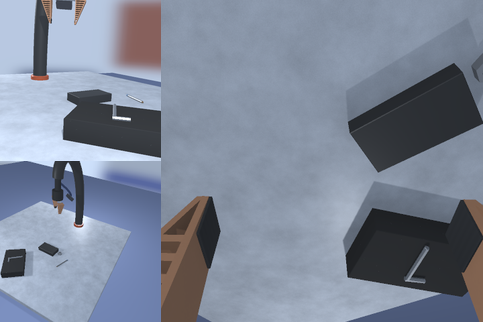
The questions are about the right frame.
1. Measured only along the gripper's pointing direction, how far away from the fingertips is the hex key (m)?
About 0.196 m.
2. After going 0.31 m forward, am I still short of the box near (x=417, y=119)? Answer yes or no.
No.
3. Sideways distance, fingertips to the box near (x=417, y=119) (m)?
Right: 0.109 m.
4. Q: lateral offset of the hex key from the end effector's fingertips. Use m.
Right: 0.153 m.
